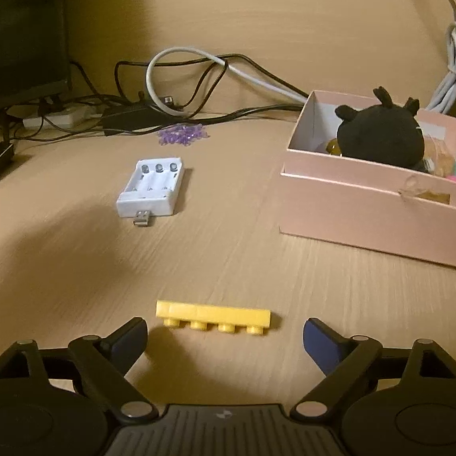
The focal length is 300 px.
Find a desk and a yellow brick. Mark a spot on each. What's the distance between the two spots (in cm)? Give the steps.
Desk: at (60, 270), depth ≈ 20.3 cm
Yellow brick: at (214, 317), depth ≈ 16.0 cm
Difference across the image ≈ 11.9 cm
Depth difference = 20.3 - 16.0 = 4.3 cm
Total distance = √(difference across the image² + depth difference²) = √(11.9² + 4.3²) = 12.7 cm
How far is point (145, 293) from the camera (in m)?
0.184
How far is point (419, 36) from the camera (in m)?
0.234
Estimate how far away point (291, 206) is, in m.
0.200
